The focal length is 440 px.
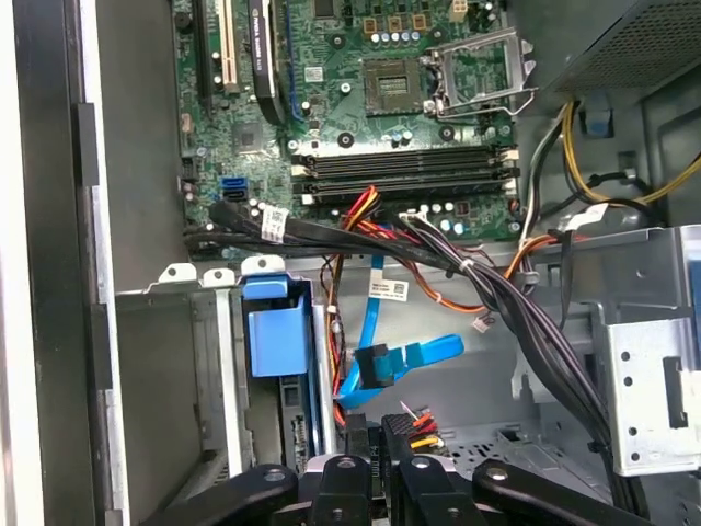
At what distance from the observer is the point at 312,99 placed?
0.32 meters

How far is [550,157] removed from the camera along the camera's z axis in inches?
12.89

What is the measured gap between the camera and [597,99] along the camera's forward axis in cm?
31.2

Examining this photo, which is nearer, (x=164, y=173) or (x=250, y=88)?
(x=164, y=173)

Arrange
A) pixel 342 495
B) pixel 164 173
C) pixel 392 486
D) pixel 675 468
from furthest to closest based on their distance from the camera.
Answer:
pixel 164 173, pixel 675 468, pixel 392 486, pixel 342 495

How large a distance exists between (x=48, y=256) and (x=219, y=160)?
0.578ft

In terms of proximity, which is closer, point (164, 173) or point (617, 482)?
point (617, 482)

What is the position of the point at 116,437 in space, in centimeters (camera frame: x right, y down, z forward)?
(-8.6, 6.3, 16.0)

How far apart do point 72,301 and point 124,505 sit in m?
0.08

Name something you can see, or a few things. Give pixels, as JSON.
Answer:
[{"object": "black plug", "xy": [378, 456]}]

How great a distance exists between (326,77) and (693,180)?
264 mm

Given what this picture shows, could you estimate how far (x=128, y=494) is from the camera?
16.0cm

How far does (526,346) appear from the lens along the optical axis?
21.7cm

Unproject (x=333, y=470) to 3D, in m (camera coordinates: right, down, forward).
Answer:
(-0.004, 0.052, 0.110)

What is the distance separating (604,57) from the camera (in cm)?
24.8

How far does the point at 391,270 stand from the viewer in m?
0.28

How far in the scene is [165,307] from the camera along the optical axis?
0.27 metres

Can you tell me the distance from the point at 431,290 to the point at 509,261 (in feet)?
0.21
